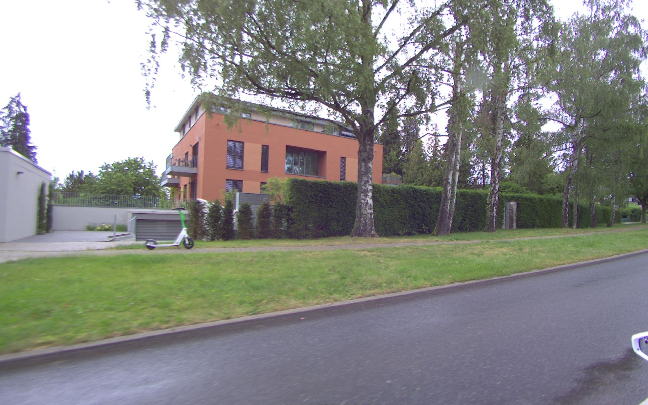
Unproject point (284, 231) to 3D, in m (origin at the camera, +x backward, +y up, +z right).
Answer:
(-15.25, -1.14, -1.93)

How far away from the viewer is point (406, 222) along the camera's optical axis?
61.2 feet

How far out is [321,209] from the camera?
1546 centimetres

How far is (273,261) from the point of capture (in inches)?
287

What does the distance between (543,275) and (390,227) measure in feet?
36.0

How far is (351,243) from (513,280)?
199 inches

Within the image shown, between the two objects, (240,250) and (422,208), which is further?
(422,208)

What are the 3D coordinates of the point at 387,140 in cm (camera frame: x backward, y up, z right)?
(-4909, 914, 898)

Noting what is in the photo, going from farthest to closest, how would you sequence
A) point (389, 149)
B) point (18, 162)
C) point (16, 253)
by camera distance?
1. point (389, 149)
2. point (18, 162)
3. point (16, 253)

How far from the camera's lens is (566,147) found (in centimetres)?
2643

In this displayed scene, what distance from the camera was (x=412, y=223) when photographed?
1898cm

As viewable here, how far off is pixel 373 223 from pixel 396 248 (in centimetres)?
807

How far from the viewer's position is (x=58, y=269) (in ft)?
20.5

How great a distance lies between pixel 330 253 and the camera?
8.30 m

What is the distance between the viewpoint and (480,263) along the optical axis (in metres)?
7.63

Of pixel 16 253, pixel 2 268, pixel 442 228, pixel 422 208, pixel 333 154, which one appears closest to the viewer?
pixel 2 268

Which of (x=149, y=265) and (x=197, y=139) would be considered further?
(x=197, y=139)

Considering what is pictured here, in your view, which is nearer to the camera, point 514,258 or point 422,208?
point 514,258

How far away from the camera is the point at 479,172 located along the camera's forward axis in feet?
112

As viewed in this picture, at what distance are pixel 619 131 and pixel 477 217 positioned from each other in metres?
10.9

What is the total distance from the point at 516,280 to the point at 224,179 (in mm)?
22919

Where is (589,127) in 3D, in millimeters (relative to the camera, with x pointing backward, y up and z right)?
(-23638, 5311, 18720)

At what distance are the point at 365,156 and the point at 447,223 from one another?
6057mm
